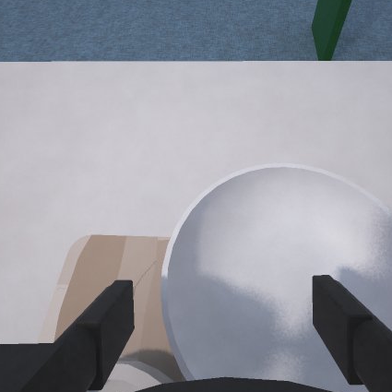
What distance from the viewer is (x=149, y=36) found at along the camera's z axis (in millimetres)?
1508

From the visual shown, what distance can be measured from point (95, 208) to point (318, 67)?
245mm

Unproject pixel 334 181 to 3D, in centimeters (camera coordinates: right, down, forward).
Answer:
(8.4, -0.9, 15.2)

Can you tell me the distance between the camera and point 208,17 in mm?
1542

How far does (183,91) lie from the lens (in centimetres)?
25.3

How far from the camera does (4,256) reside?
0.639 feet

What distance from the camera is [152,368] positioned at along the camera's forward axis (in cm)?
14.8

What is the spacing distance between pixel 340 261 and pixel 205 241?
0.273ft

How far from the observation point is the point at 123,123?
24.2 cm

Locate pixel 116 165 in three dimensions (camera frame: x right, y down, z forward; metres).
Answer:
(-0.064, -0.026, 0.220)

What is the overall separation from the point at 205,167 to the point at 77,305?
124 mm

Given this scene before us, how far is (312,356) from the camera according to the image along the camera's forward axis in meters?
0.139

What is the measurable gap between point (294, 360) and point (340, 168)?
13.4 centimetres

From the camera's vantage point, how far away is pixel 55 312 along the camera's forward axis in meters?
0.172

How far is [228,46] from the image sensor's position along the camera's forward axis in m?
1.386

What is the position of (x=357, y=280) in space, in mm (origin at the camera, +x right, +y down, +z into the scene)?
(94, 48, 150)
